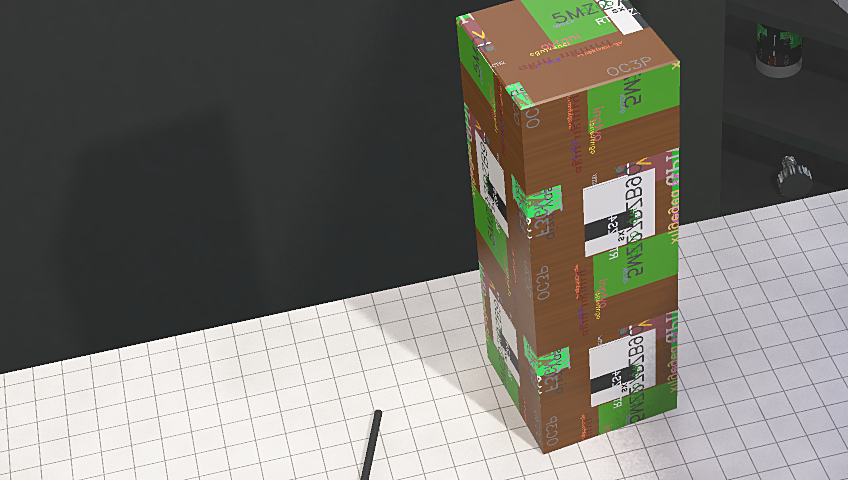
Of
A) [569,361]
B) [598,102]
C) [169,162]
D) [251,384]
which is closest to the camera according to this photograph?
[598,102]

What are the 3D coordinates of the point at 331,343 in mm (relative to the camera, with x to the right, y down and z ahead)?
(-46, 52, 899)

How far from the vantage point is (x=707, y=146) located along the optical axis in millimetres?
1351

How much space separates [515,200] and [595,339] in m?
0.088

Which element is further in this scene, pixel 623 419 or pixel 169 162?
pixel 169 162

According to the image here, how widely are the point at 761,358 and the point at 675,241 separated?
0.120 meters

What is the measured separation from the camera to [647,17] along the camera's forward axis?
1260 mm

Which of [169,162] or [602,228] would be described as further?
[169,162]

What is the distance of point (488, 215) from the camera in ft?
2.608

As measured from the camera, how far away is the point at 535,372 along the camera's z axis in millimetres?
800

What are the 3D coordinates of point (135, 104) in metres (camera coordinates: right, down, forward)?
(-0.194, -0.091, 1.213)

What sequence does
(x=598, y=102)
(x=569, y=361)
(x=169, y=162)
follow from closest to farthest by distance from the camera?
1. (x=598, y=102)
2. (x=569, y=361)
3. (x=169, y=162)

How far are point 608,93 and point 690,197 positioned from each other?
68.6cm

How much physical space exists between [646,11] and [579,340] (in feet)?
1.686

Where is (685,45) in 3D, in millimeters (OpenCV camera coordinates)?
(186, -138, 1284)

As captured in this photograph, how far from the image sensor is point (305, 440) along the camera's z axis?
2.799 feet

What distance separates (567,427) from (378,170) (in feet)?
1.636

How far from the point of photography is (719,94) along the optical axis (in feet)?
4.331

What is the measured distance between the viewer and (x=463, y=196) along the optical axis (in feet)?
4.363

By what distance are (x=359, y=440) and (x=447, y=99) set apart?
1.518 feet

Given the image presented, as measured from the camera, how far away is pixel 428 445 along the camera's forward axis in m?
0.844

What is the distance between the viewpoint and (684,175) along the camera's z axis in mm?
1365

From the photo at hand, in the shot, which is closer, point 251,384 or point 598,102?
point 598,102
